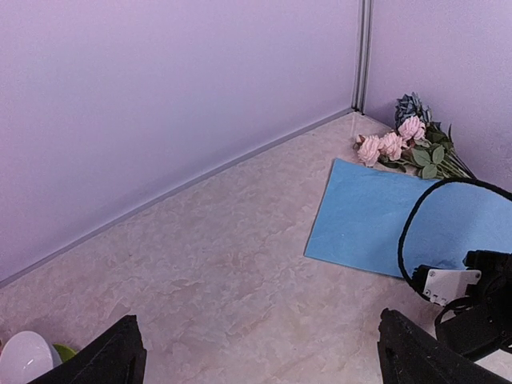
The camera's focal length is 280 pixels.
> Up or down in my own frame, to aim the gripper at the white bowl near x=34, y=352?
Down
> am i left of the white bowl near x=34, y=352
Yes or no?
No
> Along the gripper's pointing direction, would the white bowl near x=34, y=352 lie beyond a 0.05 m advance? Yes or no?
Yes
